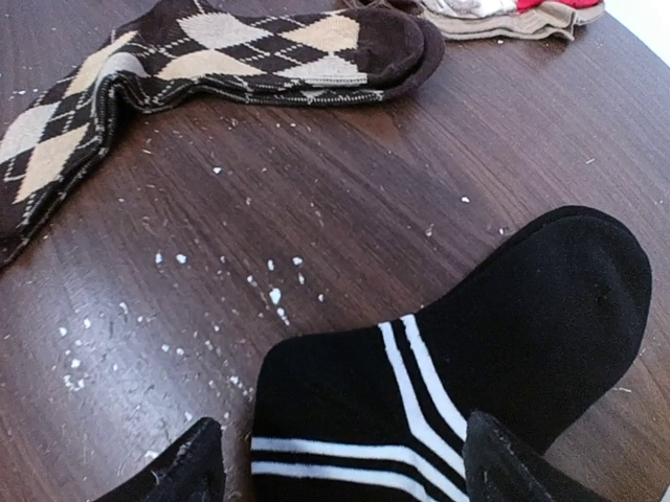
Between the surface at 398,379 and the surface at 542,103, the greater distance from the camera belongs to the surface at 542,103.
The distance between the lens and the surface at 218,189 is 14.1 centimetres.
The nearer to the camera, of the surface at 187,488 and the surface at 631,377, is the surface at 187,488.
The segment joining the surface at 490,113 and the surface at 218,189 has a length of 14.7 centimetres.
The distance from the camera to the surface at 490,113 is 17.4 centimetres.
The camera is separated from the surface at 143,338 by 11.5 centimetres.
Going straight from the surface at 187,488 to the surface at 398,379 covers 7.4 centimetres.
